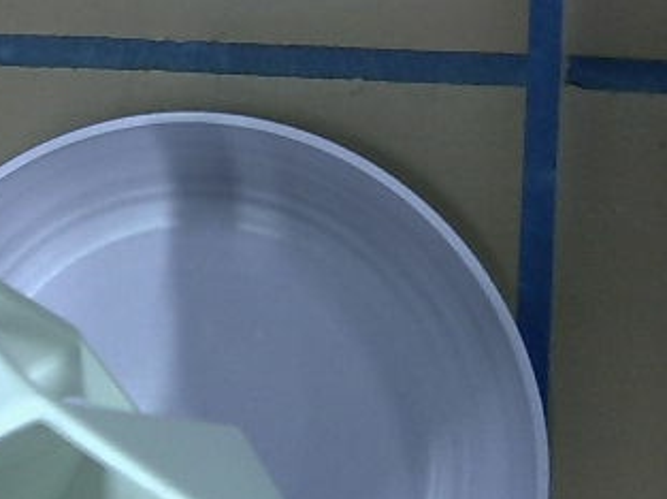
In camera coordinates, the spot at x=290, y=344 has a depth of 29.1 cm.
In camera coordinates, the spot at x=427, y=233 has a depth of 27.5 cm.
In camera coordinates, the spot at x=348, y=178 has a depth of 27.4 cm.
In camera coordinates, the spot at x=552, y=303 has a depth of 29.7 cm.
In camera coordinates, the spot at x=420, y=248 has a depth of 27.9 cm.
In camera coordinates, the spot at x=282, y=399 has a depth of 29.1 cm.
